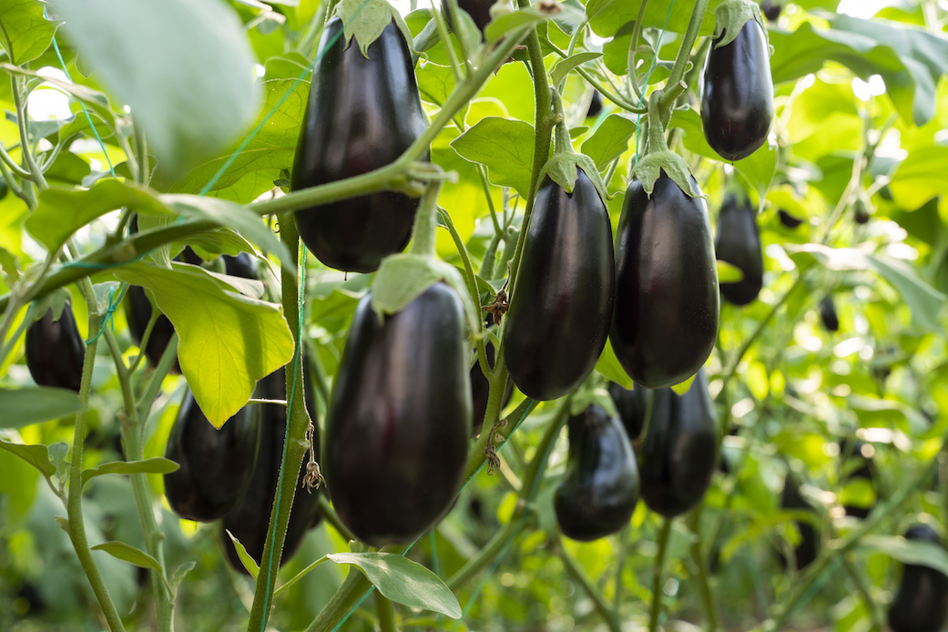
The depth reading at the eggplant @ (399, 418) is 68 centimetres.
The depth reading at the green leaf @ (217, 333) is 89 centimetres.
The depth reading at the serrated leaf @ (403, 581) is 93 centimetres.
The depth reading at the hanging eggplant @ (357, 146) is 78 centimetres.
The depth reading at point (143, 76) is 51 centimetres.
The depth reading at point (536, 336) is 84 centimetres.
